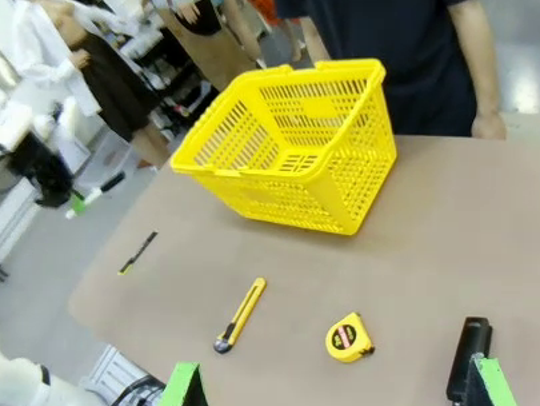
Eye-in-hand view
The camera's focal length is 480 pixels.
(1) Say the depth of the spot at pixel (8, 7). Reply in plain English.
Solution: From the viewpoint of this photo, the spot at pixel (8, 7) is 357.5 centimeters away.
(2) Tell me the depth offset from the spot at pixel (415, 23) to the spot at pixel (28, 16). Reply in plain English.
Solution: Seen from the camera, the spot at pixel (28, 16) lies further off than the spot at pixel (415, 23) by about 141.4 centimeters.
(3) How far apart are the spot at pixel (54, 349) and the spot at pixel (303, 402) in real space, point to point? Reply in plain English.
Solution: Taking depth into account, the spot at pixel (54, 349) and the spot at pixel (303, 402) are 245.8 centimeters apart.
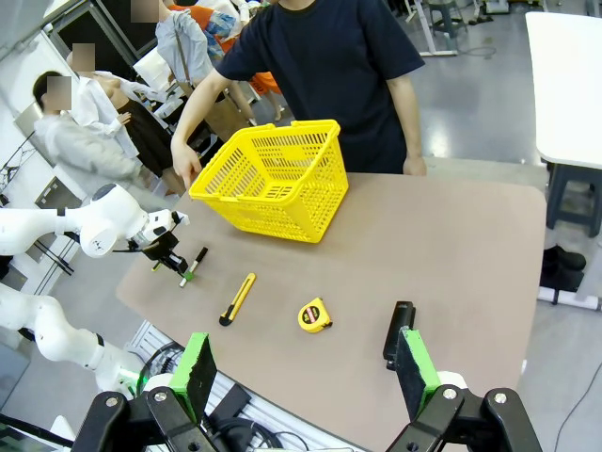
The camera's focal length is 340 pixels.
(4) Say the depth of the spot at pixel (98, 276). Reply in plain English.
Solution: From the viewpoint of this photo, the spot at pixel (98, 276) is 299.6 centimeters away.
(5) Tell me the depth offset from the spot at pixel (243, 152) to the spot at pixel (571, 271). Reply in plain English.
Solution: Seen from the camera, the spot at pixel (571, 271) lies further off than the spot at pixel (243, 152) by about 21.9 centimeters.
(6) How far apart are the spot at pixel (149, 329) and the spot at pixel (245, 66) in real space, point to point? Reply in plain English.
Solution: Taking depth into account, the spot at pixel (149, 329) and the spot at pixel (245, 66) are 92.6 centimeters apart.
